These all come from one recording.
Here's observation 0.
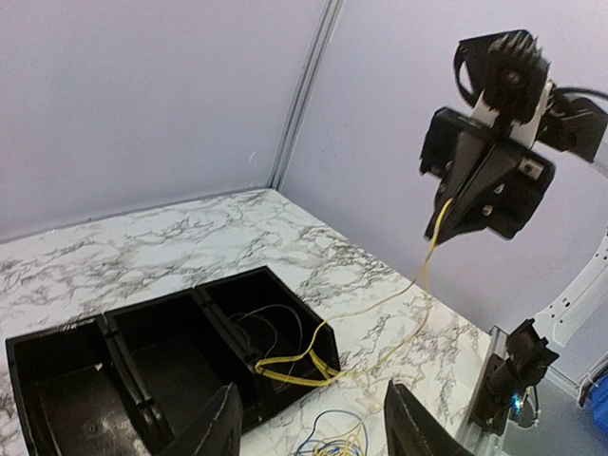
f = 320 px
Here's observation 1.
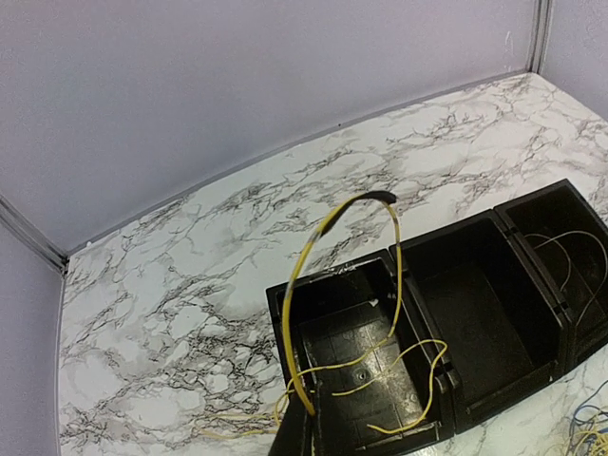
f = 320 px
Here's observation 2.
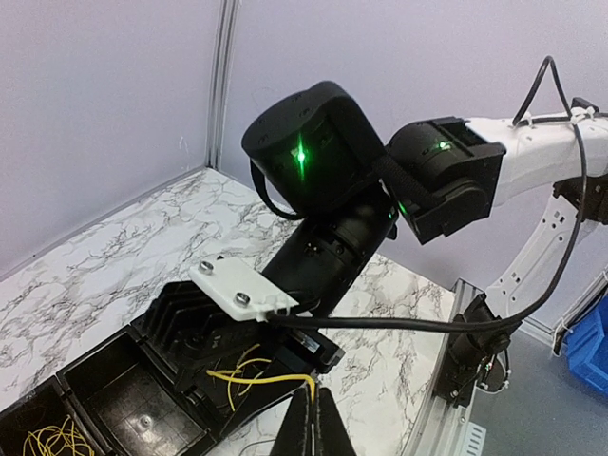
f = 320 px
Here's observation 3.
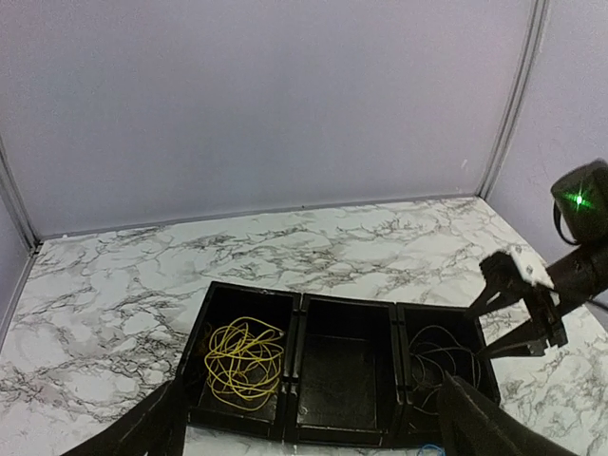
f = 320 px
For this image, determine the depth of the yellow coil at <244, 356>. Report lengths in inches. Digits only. 14.6
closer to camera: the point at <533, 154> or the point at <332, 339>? point at <332, 339>
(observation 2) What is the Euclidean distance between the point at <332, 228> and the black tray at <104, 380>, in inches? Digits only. 14.8
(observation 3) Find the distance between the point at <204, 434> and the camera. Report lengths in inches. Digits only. 12.3
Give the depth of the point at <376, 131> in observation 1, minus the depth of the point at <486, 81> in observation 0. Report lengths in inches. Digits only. 14.5
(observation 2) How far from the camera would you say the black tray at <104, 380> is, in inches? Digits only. 13.4
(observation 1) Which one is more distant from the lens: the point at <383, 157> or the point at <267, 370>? point at <383, 157>
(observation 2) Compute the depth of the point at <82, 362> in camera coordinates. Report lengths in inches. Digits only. 11.6
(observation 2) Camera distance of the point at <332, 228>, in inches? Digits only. 8.1
